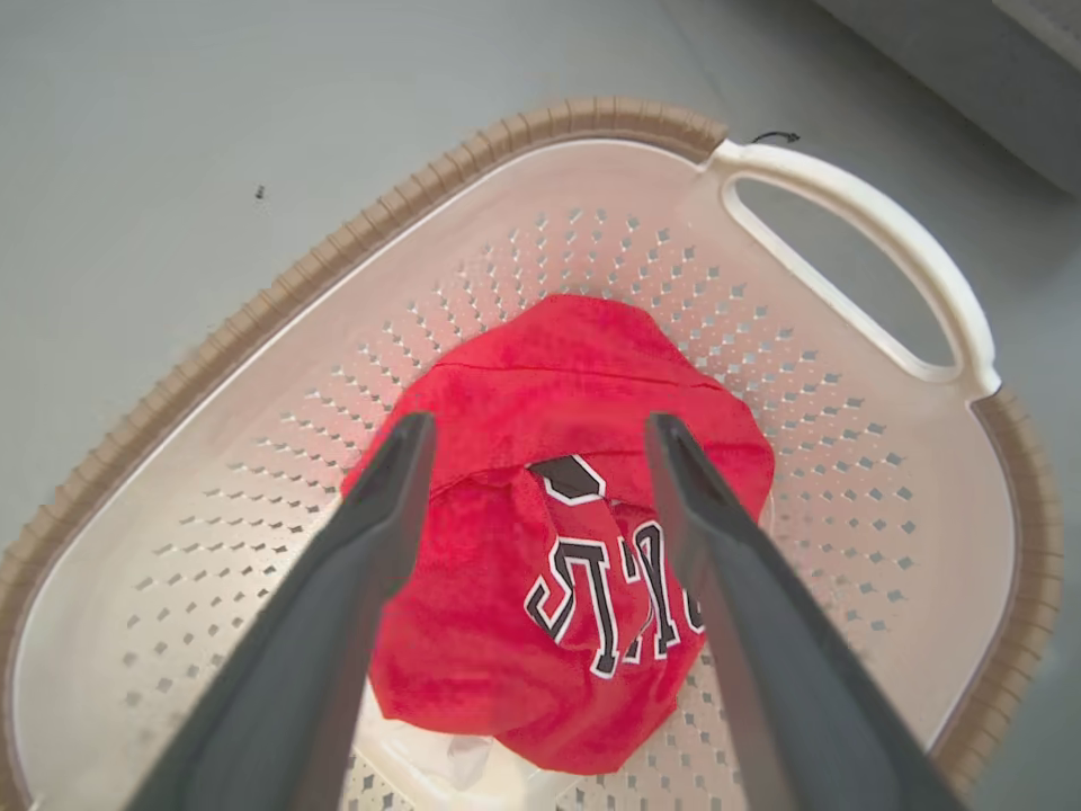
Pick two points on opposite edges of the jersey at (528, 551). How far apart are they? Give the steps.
Real size ≈ 20.5 cm
Endpoints: (448, 734), (636, 307)
Apparent size = √((636 − 448)² + (734 − 307)²) = 467 px
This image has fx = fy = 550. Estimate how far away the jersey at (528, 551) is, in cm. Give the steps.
Distance from the camera = focal length × real size / apparent size = 550 × 20.5 / 467 = 24.1 cm
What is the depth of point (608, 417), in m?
0.246
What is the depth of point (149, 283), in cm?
32.2
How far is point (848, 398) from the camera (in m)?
0.209
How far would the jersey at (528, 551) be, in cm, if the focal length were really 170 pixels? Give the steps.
Distance from the camera = focal length × real size / apparent size = 170 × 20.5 / 467 = 7.5 cm
